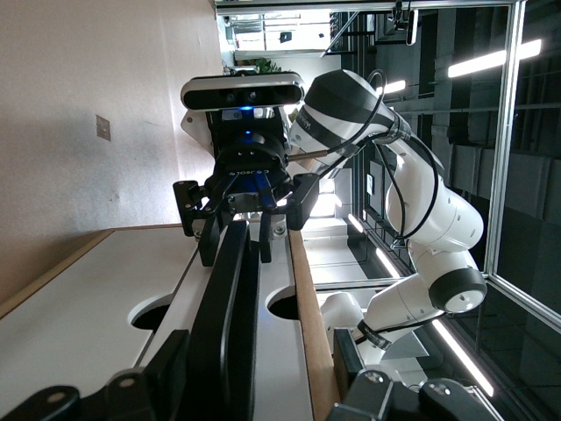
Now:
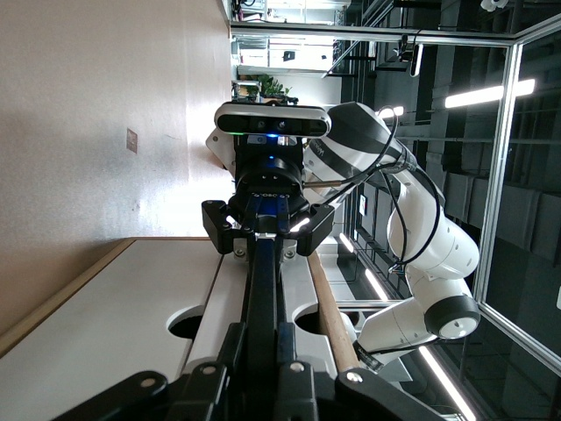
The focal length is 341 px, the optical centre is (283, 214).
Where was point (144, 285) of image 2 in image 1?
[114, 276]
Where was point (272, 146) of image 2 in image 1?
[249, 121]
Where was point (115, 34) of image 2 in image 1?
[70, 13]
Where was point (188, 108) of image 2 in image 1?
[171, 93]
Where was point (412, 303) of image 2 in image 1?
[416, 279]
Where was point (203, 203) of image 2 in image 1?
[174, 185]
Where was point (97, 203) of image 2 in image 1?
[65, 194]
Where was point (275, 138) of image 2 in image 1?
[250, 111]
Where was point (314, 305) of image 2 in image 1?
[288, 288]
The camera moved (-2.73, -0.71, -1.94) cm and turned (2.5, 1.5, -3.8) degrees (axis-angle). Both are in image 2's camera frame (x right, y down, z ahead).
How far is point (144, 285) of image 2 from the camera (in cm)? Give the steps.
In image 1: (114, 276)
Lens distortion: small
With the camera's turn undone = (114, 276) rotated by (-2.5, -1.5, 3.8) degrees = (97, 281)
Shift in x = 97 - 144 = -47 px
Pixels from centre = 97 - 283 = -186 px
Depth = (focal length * move right - pixels from centre * move ahead) / shift = (341 * (-2.73) - (-186) * (-1.94)) / (-47) = (-930.93 - 360.84) / (-47) = -1291.77 / (-47) = 27.5 cm
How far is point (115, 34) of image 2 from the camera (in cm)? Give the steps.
In image 1: (70, 13)
Lens distortion: small
With the camera's turn undone = (70, 13) rotated by (-2.5, -1.5, 3.8) degrees = (76, 16)
Shift in x = 76 - 115 = -39 px
Pixels from centre = 76 - 283 = -207 px
Depth = (focal length * move right - pixels from centre * move ahead) / shift = (341 * (-2.73) - (-207) * (-1.94)) / (-39) = (-930.93 - 401.58) / (-39) = -1332.51 / (-39) = 34.2 cm
